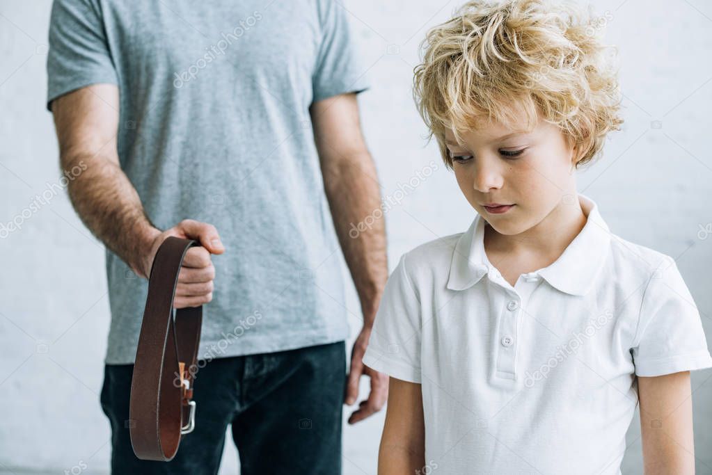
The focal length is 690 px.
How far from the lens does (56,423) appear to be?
2.42 meters

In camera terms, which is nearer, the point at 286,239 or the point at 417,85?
the point at 417,85

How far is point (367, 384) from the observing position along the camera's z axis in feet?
7.25

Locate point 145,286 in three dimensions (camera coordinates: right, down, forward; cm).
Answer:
(-33, 8, 107)

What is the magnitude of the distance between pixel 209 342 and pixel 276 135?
0.35m

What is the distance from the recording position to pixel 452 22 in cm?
85

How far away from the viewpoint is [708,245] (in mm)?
1974

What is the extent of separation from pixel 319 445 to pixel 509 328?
48 centimetres

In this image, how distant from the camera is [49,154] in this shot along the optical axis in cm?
231

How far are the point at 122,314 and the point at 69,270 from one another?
1386 mm

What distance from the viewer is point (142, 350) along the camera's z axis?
77 centimetres

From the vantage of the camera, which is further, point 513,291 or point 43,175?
point 43,175

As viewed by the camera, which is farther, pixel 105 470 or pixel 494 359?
pixel 105 470

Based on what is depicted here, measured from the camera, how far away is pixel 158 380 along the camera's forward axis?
0.75 metres

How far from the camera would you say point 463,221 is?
2.11 metres

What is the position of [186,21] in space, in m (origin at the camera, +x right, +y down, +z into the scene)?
(-0.27, -0.35, 1.10)

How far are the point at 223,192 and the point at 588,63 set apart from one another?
58 cm

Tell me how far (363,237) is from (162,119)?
398 mm

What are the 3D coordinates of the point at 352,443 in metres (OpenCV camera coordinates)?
(-0.01, 0.68, 2.27)

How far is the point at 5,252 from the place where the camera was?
2326 mm

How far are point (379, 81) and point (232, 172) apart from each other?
112cm

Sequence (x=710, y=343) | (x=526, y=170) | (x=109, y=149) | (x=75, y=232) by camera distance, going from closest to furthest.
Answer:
1. (x=526, y=170)
2. (x=109, y=149)
3. (x=710, y=343)
4. (x=75, y=232)

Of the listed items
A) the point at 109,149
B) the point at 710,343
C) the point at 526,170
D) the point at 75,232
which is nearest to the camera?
the point at 526,170
